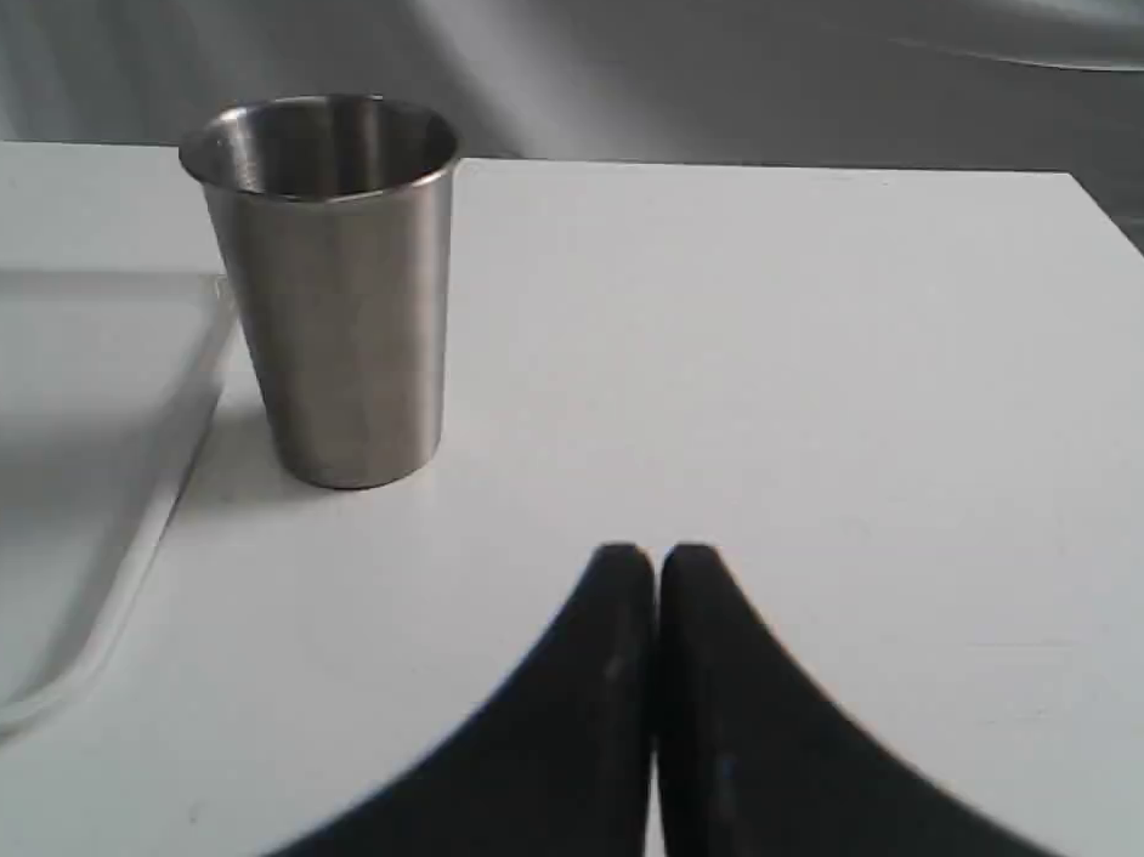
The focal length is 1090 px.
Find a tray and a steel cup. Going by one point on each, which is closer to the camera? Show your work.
Tray: pixel (51, 493), depth: about 37.3 cm
Steel cup: pixel (335, 288), depth: about 33.5 cm
Comparison: 33.5 < 37.3
Answer: steel cup
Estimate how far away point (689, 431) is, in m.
0.439
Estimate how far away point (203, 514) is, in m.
0.371
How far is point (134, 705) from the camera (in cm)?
30.5
